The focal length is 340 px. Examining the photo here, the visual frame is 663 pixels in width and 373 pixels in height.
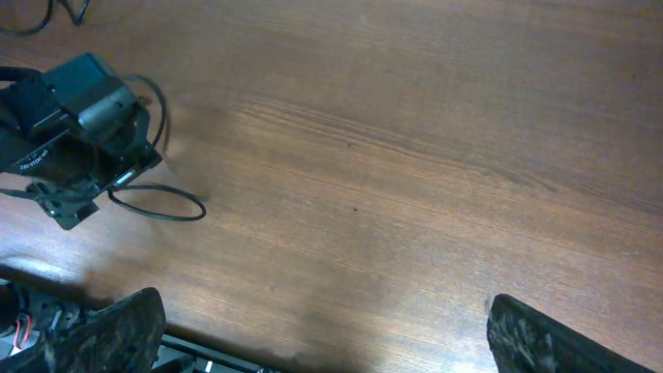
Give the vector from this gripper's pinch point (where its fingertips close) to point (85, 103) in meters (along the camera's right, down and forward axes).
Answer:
(-0.208, -0.106, 0.190)

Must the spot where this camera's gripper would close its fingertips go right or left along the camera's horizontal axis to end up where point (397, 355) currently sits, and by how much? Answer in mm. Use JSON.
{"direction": "right", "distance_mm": 88}

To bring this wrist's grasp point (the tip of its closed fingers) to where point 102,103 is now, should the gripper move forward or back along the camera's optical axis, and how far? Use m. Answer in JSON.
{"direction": "forward", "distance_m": 0.197}

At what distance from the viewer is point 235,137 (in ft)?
1.712

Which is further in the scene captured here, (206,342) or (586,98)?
(586,98)

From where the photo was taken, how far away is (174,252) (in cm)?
47.9

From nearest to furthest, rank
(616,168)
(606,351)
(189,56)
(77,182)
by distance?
(606,351)
(77,182)
(616,168)
(189,56)

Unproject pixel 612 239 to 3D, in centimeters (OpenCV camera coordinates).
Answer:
(38.3, 7.2, 44.8)

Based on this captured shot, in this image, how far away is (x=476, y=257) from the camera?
453 mm

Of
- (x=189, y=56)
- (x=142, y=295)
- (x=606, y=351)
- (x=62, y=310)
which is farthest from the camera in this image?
(x=189, y=56)

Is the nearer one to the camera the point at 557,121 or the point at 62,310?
the point at 62,310

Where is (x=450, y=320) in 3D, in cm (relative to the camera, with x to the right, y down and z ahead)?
(15.8, 17.5, 43.4)

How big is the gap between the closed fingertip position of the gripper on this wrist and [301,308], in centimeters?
37.9

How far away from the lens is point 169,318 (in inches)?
17.95

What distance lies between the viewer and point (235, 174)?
1.658 ft

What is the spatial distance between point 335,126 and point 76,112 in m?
0.326

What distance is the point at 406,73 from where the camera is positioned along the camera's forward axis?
21.05 inches

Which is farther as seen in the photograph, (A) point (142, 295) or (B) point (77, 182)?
(B) point (77, 182)

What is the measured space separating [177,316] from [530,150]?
55.3cm

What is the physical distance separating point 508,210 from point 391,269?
0.184 m

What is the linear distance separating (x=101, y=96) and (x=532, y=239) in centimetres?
52.6

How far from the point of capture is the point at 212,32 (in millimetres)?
578

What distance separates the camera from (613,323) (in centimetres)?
42.1

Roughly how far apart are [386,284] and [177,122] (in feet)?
1.325

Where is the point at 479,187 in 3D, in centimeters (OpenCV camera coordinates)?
(21.5, 0.1, 47.8)

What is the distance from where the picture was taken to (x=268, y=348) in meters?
0.439

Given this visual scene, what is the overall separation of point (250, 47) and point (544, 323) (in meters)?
0.587
